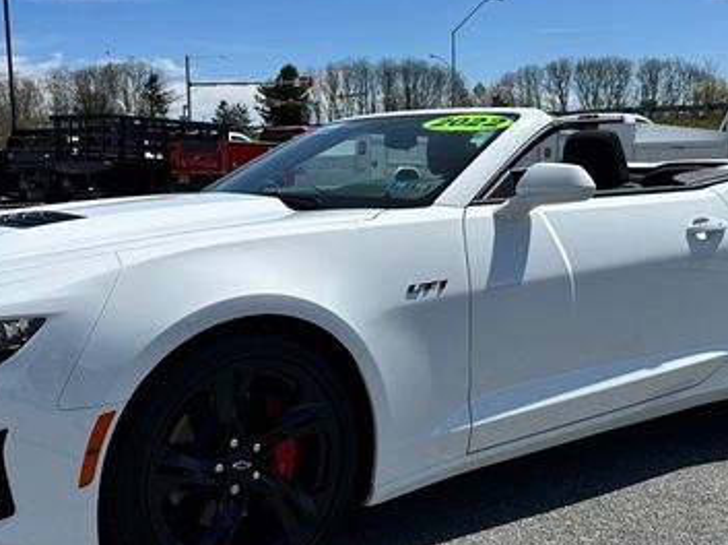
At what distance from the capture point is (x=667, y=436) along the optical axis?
4636mm

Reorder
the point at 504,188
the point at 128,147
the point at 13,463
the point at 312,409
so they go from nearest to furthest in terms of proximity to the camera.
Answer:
1. the point at 13,463
2. the point at 312,409
3. the point at 504,188
4. the point at 128,147

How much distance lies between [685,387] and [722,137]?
10.7 m

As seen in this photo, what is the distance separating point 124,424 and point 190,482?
28cm

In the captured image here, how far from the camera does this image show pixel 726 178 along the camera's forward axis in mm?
4526

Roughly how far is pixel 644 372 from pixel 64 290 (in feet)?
7.57

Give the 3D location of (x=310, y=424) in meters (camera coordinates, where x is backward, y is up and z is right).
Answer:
(-2.92, -0.46, -0.16)

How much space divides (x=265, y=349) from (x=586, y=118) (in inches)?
77.7

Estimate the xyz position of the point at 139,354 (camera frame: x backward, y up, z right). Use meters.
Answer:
(-2.54, -0.22, -0.60)

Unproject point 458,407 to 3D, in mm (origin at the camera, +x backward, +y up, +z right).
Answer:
(-3235, -449, 313)

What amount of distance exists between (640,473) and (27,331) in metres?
2.68

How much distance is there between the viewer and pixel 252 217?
321 cm

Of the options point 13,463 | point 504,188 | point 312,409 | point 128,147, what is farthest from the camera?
point 128,147

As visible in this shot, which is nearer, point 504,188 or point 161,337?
point 161,337

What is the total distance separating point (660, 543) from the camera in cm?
338

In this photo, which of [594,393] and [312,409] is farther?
[594,393]

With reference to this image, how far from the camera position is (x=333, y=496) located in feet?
9.88

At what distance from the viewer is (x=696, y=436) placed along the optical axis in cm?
462

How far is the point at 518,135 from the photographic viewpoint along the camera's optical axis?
3.73m

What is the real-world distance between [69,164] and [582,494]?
19715 mm

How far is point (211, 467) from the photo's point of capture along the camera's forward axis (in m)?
2.78

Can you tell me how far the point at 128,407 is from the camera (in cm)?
258

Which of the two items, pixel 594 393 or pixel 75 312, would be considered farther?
pixel 594 393
